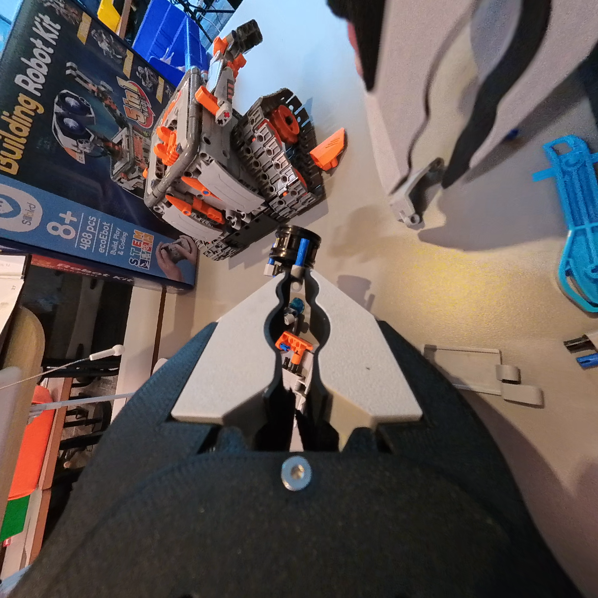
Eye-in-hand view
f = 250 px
The flat grey panel @ [466, 365] appears at a camera distance of 147 millimeters.
Straight-line distance, the blue kit box @ [64, 135] to the black wheel @ [292, 246]: 316 millimeters.
A straight line from pixel [446, 61] to the beige table @ [437, 291] would be 176 millimeters long.
From the lens, the beige table @ [437, 291] is about 165 millimeters away.
Looking at the black wheel @ [292, 246] and the orange wedge @ [328, 147], the one further back is the orange wedge.
The camera is separated from the blue kit box @ [64, 135] by 274 millimeters.
The z-distance from the camera to pixel [63, 458] is 1385 millimeters.
Along the camera's viewing axis, pixel [483, 98] is 104 millimeters out.
